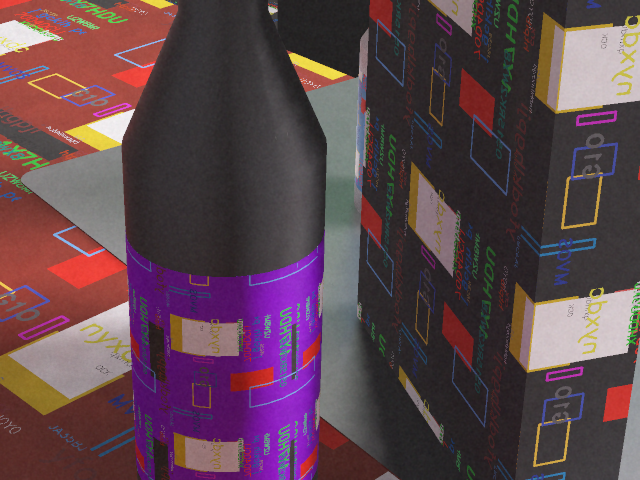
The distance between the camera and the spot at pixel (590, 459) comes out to 62.1 cm.
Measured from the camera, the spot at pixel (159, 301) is 54.3 cm away.
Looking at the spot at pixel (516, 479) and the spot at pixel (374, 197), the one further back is the spot at pixel (374, 197).
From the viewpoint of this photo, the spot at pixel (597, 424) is 61.2 cm away.
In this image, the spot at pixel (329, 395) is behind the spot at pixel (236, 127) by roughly 21.4 cm.
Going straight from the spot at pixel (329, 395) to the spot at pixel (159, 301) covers 19.9 cm.
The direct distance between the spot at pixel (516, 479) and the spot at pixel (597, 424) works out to 4.1 cm.
